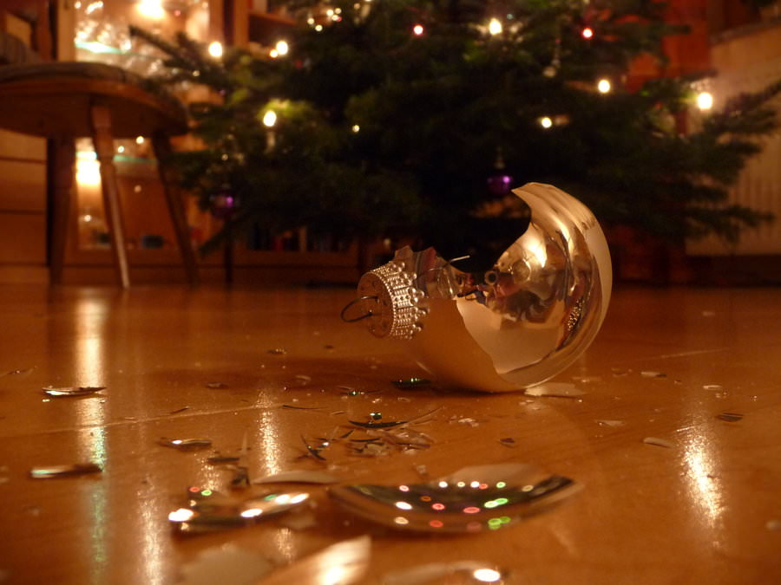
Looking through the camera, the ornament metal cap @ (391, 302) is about 30.5 cm away.
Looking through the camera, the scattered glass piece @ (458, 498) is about 22.3 cm away.
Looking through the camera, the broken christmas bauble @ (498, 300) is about 31.7 cm away.
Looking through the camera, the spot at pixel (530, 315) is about 31.7 cm away.
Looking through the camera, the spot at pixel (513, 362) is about 32.2 cm away.
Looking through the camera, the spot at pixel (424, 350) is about 32.0 cm away.
